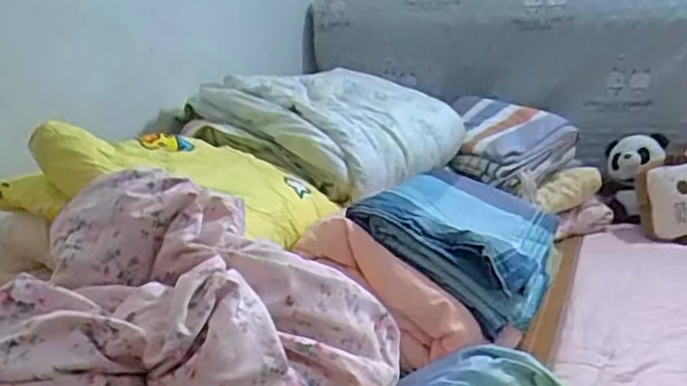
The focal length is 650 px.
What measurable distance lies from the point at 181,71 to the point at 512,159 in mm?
823

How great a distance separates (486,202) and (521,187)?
0.41 meters

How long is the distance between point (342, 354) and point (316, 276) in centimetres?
7.1

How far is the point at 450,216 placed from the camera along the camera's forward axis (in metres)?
1.02

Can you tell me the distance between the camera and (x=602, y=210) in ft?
5.47

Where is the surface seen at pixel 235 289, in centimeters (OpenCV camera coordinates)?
(-8.5, 7.6, 51.0)

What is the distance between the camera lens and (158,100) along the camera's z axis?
1672 millimetres

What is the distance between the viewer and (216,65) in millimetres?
1571

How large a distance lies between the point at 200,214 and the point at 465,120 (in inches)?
44.69

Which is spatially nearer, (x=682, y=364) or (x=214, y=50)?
(x=682, y=364)

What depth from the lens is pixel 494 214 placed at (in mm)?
1109

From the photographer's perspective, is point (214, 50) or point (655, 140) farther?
point (655, 140)

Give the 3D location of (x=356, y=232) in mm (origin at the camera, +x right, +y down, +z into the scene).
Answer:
(18, 53, 884)

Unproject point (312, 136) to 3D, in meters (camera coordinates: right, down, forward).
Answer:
(-0.055, -0.099, 1.147)

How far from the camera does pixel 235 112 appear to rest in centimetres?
124.8

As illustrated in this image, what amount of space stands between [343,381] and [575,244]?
3.960ft

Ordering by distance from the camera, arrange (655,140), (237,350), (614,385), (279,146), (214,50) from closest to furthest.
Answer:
(237,350) → (614,385) → (279,146) → (214,50) → (655,140)

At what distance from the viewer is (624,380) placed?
986 millimetres

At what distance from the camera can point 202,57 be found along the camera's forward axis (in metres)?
1.54

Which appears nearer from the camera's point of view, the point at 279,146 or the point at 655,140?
the point at 279,146

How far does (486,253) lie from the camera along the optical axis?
89.1cm

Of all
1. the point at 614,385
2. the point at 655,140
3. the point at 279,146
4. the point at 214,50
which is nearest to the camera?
the point at 614,385

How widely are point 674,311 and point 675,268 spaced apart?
24.8 cm
